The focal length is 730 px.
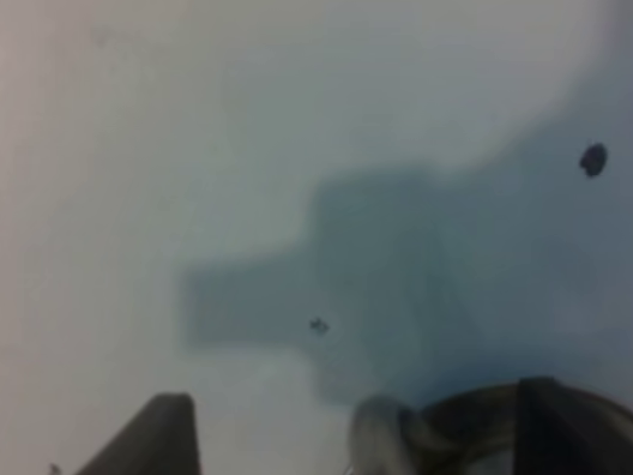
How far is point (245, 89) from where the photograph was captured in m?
0.153

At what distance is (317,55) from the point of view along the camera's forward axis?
152mm

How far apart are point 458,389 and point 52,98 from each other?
4.48 inches

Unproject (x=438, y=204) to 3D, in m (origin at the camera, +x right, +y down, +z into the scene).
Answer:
(0.028, -0.007, 0.165)

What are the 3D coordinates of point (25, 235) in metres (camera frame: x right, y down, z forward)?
(-0.062, 0.000, 0.158)

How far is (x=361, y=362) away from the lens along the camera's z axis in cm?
17.5

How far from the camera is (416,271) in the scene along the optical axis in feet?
0.555

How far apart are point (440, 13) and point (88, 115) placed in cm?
7.6

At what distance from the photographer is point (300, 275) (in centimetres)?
16.7

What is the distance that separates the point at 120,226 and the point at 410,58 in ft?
0.236

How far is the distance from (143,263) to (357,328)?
5.1 cm

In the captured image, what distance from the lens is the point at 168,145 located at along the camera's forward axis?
0.155 meters

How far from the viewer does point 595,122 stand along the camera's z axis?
163 mm

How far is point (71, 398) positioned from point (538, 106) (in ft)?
0.407

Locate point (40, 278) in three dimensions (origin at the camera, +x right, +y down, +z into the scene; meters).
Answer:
(-0.060, 0.009, 0.161)

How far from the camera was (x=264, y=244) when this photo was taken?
6.45 inches

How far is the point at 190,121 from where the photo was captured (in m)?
0.154
